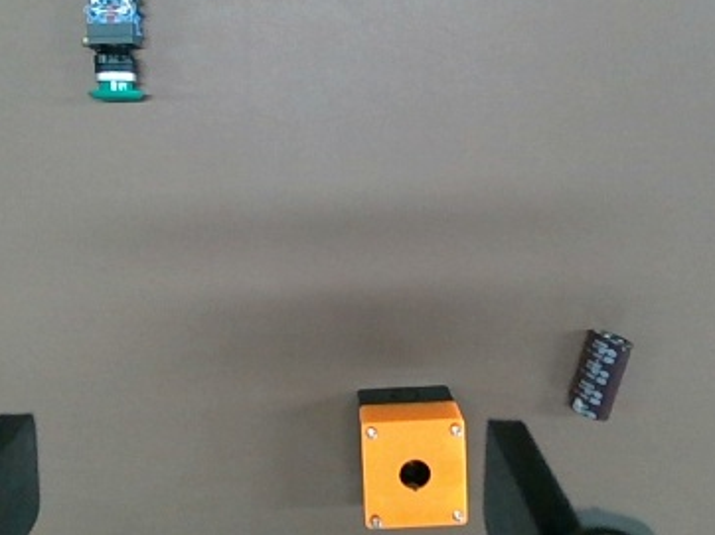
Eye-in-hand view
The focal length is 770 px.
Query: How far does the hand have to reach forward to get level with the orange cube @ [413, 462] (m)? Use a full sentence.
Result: For the fingertips to be even with the orange cube @ [413, 462], the arm must advance 0.362 m.
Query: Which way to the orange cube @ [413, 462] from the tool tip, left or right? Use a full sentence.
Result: In the photo, the orange cube @ [413, 462] is found to the right of the gripper.
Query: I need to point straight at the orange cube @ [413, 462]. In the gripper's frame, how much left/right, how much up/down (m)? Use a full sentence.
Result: Aligning the claw with the orange cube @ [413, 462] in the end effector's frame takes 0.082 m right and 0.200 m down.
